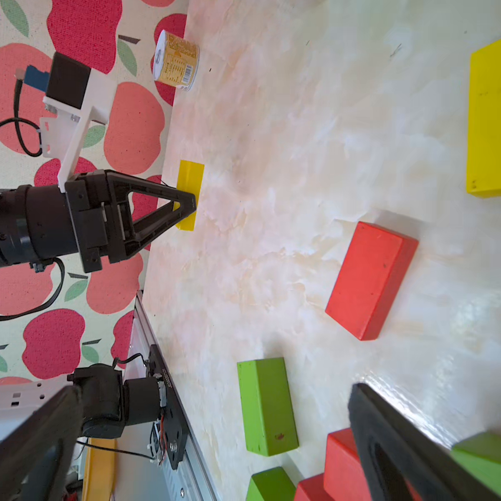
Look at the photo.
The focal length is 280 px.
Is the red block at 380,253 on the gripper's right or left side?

right

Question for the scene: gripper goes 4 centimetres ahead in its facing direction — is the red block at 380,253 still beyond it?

yes

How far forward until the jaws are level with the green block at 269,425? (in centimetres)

6.8

